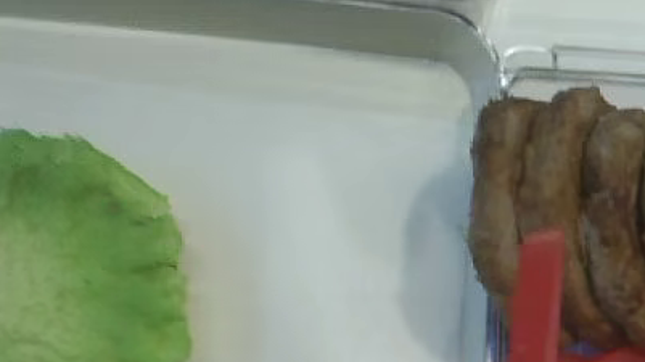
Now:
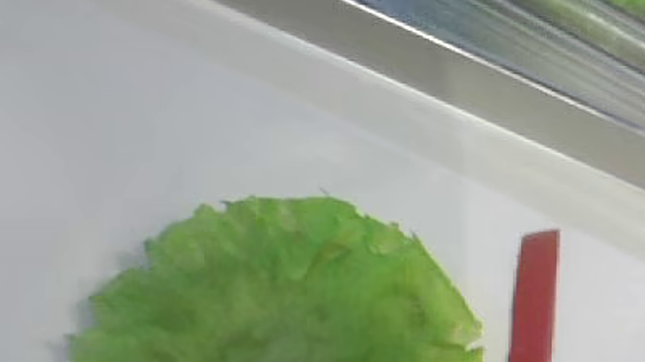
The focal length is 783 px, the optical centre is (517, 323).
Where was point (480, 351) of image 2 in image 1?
[170, 218]
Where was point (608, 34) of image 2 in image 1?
out of view
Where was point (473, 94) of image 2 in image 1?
[123, 12]
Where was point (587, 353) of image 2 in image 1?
[300, 201]
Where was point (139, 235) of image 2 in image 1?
out of view
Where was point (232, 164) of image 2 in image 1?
out of view
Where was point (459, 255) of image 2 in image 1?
[160, 151]
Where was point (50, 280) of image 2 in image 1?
out of view
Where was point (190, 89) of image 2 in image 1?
out of view
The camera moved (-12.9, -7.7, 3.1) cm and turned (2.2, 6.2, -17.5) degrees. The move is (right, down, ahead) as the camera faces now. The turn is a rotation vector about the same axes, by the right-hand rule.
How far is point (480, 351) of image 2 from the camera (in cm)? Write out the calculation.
Same point in image 1: (170, 218)
Lens distortion: small
With the camera's turn undone = (170, 218) rotated by (-2.2, -6.2, 17.5) degrees = (114, 126)
Parallax in x = 114 − 480 = -366 px
Pixels from centre = 114 − 517 = -403 px
Depth = (focal length × move right − pixels from centre × move ahead) ÷ parallax = (783 × (-12.9) − (-403) × 3.1) ÷ (-366) = (-10100.7 − (-1249.3)) ÷ (-366) = -8851.4 ÷ (-366) = 24.2 cm
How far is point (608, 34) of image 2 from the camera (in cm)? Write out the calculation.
Same point in image 1: out of view, so can't triangulate
Estimated depth ≈ 23.8 cm
